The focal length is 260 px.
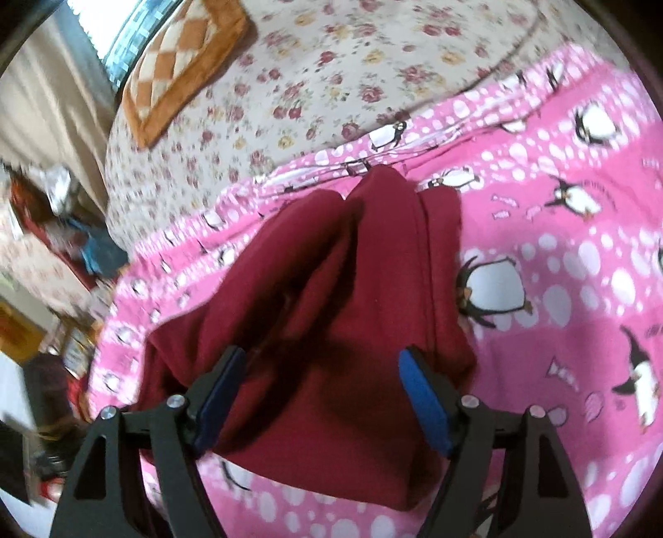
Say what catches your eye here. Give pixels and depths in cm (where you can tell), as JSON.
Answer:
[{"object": "penguin blanket", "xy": [559, 248]}, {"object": "dark red garment", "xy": [331, 314], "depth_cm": 15.3}]

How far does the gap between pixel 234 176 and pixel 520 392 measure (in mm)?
447

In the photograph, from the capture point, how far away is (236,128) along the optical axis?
1.174ft

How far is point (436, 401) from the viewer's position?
0.234ft

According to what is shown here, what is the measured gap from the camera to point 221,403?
79 millimetres

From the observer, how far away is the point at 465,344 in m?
0.109

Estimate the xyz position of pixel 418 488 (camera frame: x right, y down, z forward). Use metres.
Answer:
(0.046, 0.097, 0.084)

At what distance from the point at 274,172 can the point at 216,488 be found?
0.372 meters

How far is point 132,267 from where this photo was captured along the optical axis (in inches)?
23.82

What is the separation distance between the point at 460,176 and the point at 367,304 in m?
0.168

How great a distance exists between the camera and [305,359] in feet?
0.467

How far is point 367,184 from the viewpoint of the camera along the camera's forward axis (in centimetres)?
19.6

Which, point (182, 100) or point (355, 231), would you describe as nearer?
point (355, 231)

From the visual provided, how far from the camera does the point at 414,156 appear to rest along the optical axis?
0.809 ft

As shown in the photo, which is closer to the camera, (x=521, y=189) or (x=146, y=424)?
(x=146, y=424)

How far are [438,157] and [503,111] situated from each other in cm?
9.9

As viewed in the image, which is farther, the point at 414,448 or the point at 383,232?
the point at 383,232

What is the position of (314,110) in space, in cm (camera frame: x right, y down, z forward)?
(-0.8, -23.3, 28.5)
